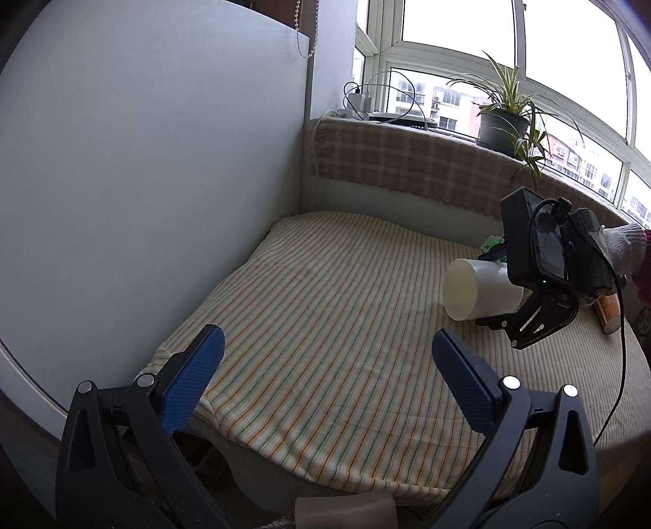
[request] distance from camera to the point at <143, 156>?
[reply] 7.2 in
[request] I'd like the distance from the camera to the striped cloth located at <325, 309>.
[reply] 10.7 in
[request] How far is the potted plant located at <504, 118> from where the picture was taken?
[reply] 16.4 in
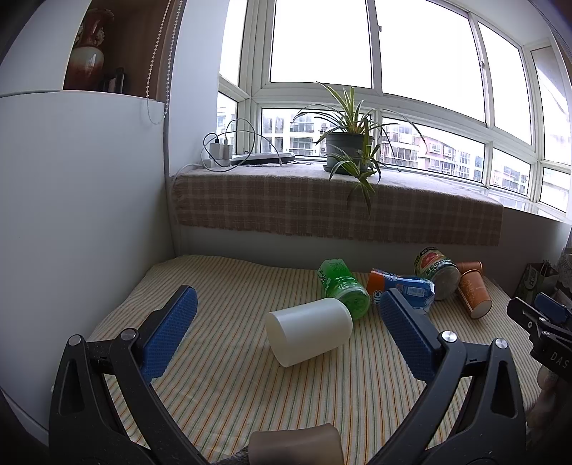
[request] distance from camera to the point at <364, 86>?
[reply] 39.1 in
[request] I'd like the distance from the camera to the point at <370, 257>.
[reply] 19.3 in
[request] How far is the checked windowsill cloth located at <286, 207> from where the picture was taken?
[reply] 18.9 in
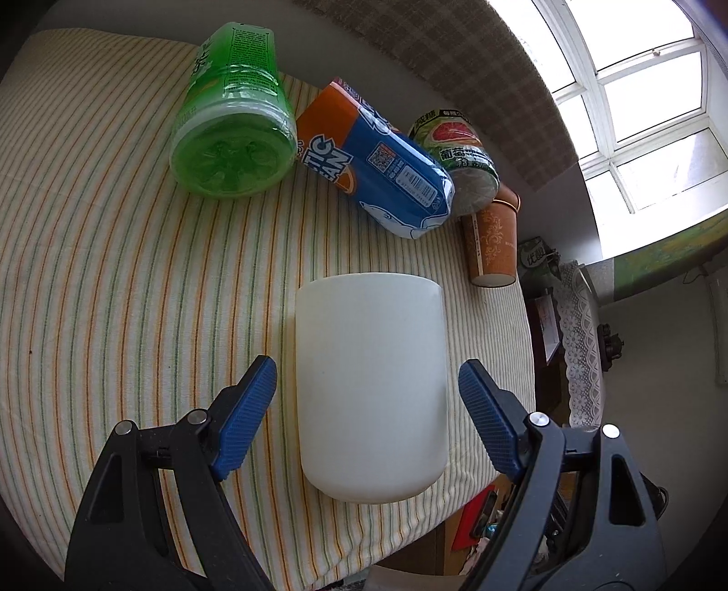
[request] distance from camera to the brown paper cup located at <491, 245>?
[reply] 10.5 in
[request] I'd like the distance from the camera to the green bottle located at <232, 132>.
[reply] 3.7 in
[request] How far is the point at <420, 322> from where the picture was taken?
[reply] 4.3 in
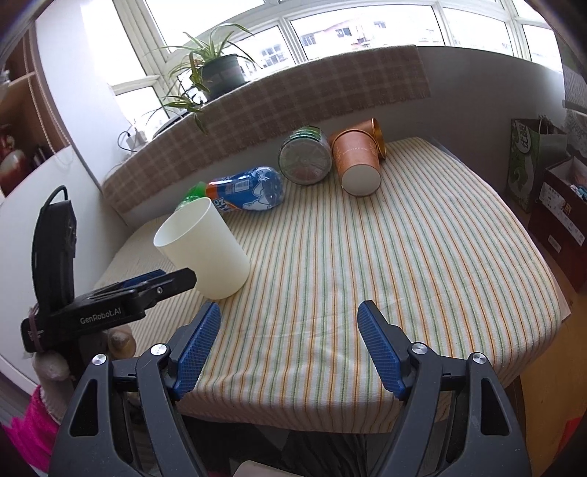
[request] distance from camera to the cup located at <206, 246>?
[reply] 7.8 in
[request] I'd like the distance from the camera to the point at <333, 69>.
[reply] 13.0 in
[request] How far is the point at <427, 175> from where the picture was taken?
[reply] 10.3 in
